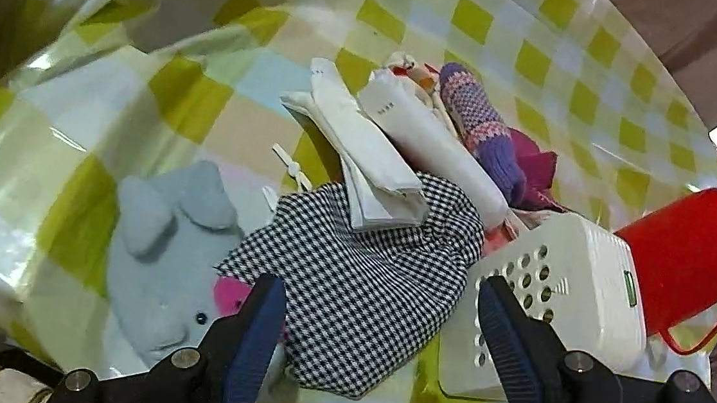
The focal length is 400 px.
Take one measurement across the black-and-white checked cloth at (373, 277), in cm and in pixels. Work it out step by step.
Real size ≈ 10.2 cm
Opposite edges: (307, 192), (425, 344)
Apparent size = √((425 − 307)² + (344 − 192)²) = 192 px
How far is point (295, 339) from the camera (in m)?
0.169
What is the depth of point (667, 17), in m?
0.501
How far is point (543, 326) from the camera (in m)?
0.088
